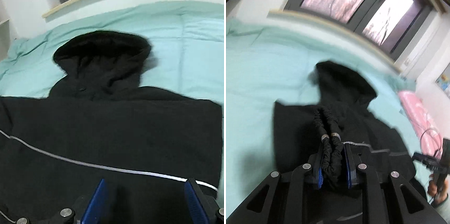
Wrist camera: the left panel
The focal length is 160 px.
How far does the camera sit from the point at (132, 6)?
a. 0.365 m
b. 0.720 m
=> b. 0.720 m
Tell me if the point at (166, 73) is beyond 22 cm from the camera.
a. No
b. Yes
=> b. Yes
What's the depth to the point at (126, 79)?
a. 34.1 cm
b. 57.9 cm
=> a. 34.1 cm
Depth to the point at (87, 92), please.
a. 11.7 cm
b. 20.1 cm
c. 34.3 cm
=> c. 34.3 cm
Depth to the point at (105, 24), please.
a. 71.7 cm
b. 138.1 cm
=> a. 71.7 cm
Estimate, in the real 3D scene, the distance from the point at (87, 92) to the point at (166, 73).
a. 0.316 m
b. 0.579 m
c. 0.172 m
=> c. 0.172 m
